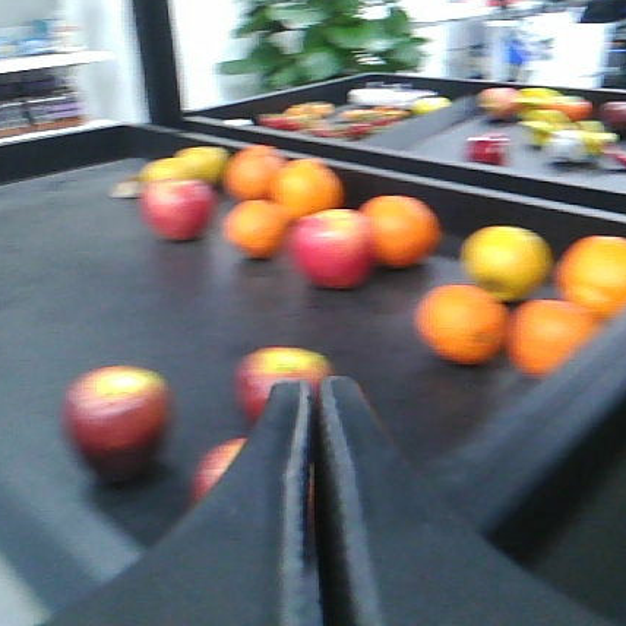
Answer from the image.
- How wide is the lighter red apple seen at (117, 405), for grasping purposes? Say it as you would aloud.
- seven centimetres
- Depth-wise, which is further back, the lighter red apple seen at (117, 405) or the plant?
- the plant
